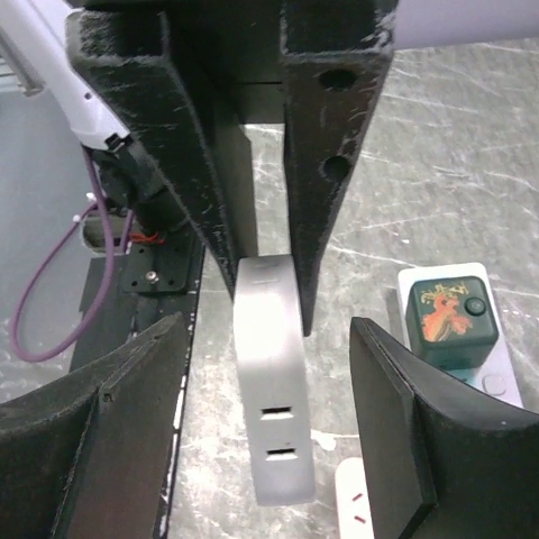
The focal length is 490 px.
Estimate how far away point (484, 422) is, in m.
0.067
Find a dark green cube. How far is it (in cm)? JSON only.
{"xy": [451, 320], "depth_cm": 35.5}
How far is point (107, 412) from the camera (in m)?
0.087
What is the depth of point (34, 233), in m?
0.569
